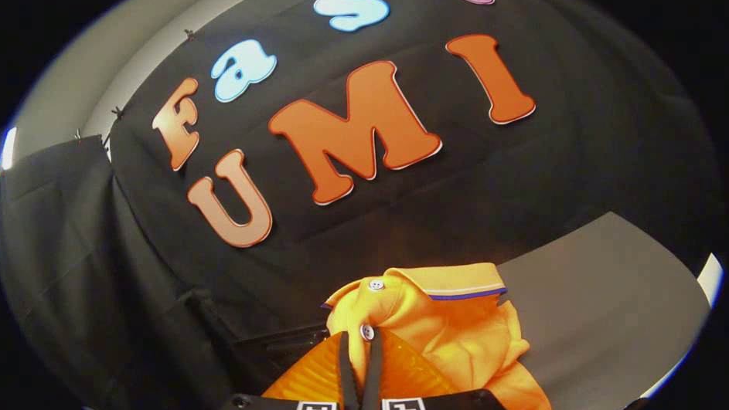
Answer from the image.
Looking at this photo, is point (389, 162) or point (228, 306) farther from where the picture was taken?
(1) point (389, 162) (2) point (228, 306)
(2)

Looking at this photo, is point (403, 367) or point (192, 387) farther from where the picture was taken?
(1) point (192, 387) (2) point (403, 367)
(1)

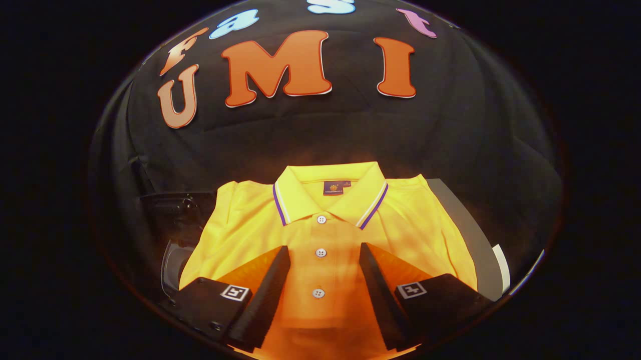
Looking at this photo, is point (302, 76) or the folded yellow polo shirt at (325, 225) farther from where the picture was taken?
(1) the folded yellow polo shirt at (325, 225) (2) point (302, 76)
(2)

Looking at this photo, is point (270, 125) or point (264, 165) farther from where the picture was taken?
(1) point (270, 125) (2) point (264, 165)
(2)

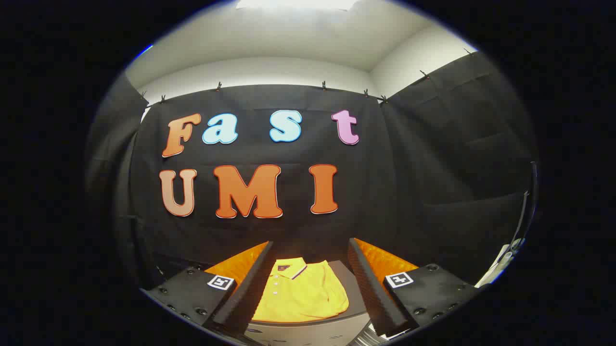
Looking at this photo, is the yellow polo shirt at (303, 293) or point (425, 252) farther from where the picture was taken?
(1) point (425, 252) (2) the yellow polo shirt at (303, 293)
(1)

Looking at this photo, is the black cloth wall at (433, 168) or point (381, 222) farther from where the picture was taken?
(1) point (381, 222) (2) the black cloth wall at (433, 168)
(1)

